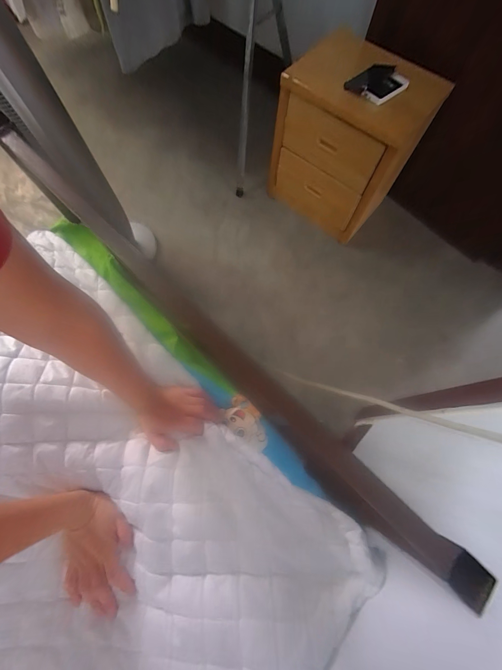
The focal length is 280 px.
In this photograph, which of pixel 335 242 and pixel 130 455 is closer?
pixel 130 455

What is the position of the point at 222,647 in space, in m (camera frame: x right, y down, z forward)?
(-0.037, 0.405, 0.362)

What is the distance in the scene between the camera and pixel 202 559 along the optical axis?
40.5cm

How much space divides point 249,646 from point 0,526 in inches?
13.40

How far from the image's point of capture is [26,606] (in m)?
0.414

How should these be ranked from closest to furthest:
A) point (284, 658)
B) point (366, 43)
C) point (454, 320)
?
point (284, 658) < point (366, 43) < point (454, 320)

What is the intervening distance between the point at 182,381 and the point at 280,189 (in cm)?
108.6

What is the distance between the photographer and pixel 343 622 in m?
0.377

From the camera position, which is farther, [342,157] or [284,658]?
[342,157]

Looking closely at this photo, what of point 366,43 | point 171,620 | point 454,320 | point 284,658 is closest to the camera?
point 284,658

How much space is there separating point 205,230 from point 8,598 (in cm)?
126.4

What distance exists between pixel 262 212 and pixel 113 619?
132.6 centimetres

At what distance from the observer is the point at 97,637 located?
1.308 feet

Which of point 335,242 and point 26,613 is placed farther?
point 335,242

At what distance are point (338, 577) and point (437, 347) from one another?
1000mm

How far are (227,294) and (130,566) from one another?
103.0cm

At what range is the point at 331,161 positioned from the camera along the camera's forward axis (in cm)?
101.8

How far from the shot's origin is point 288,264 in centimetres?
127.8

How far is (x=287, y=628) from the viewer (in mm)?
364

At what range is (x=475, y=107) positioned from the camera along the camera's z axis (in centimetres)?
101.2

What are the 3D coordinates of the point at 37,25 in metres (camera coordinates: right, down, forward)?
(-0.894, -1.295, 1.167)

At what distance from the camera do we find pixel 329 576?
1.315 feet

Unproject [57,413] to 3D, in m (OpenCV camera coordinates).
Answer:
(-0.327, 0.133, 0.472)
